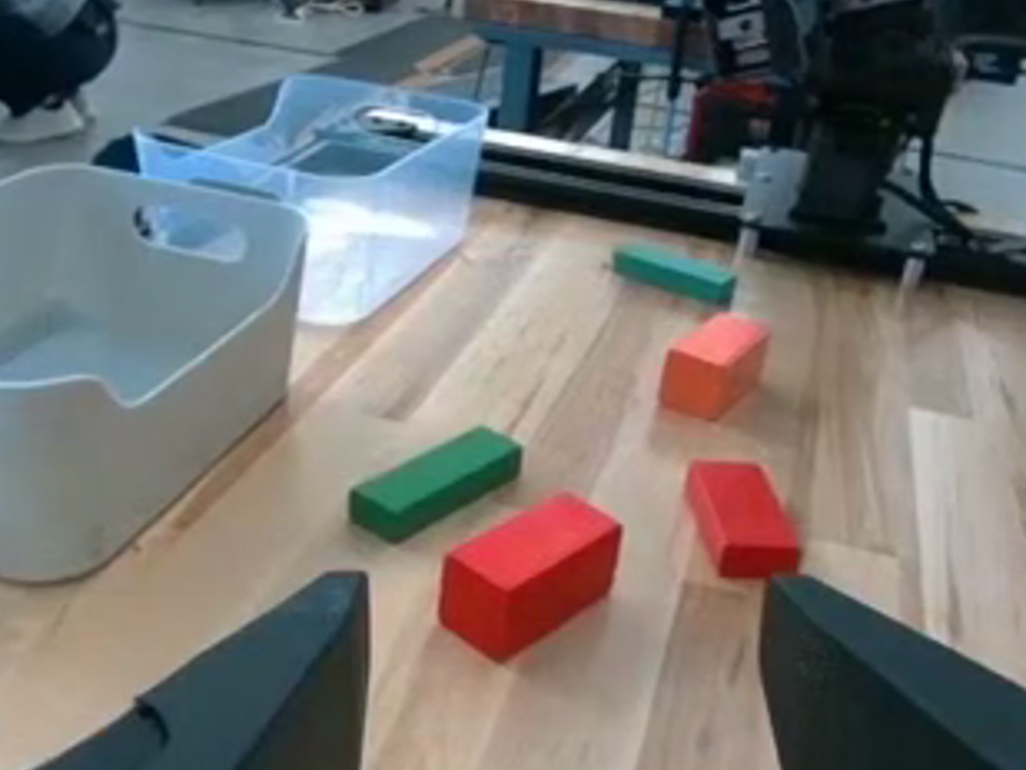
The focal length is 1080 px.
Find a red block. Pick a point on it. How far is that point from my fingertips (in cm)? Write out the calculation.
Where the fingertips would meet: at (584, 629), depth ≈ 11.0 cm
Red block: at (532, 569), depth ≈ 34.9 cm
Forward = object depth − fingertip depth = 34.9 − 11.0 = 23.9 cm
Right of the fingertips ≈ 0.5 cm
Down from the fingertips ≈ 2.2 cm
Straight-line distance = √(forward² + right² + down²) = √(23.9² + 0.5² + 2.2²) = 24.0 cm
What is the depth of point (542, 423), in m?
0.490
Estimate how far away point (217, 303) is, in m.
0.500
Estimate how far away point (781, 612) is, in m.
0.102
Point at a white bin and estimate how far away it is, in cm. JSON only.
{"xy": [61, 403], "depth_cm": 32.4}
